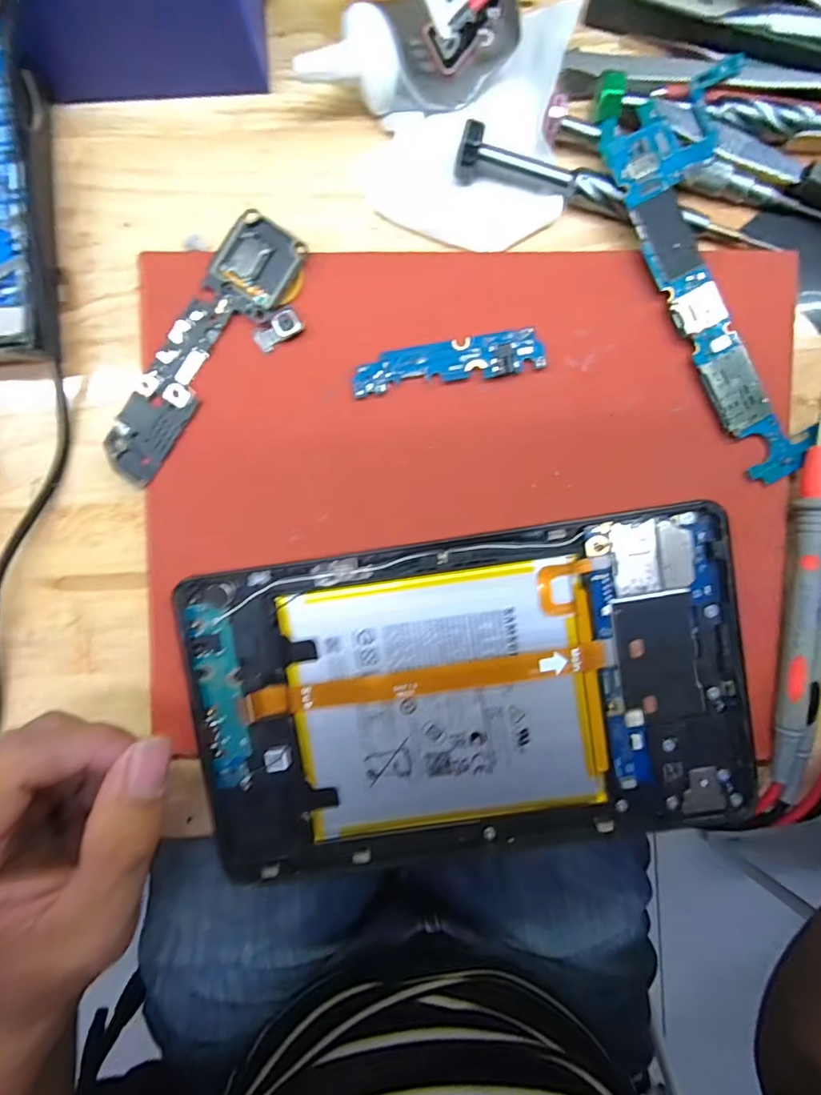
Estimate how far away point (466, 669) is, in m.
0.190
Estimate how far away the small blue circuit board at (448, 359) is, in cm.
18.6
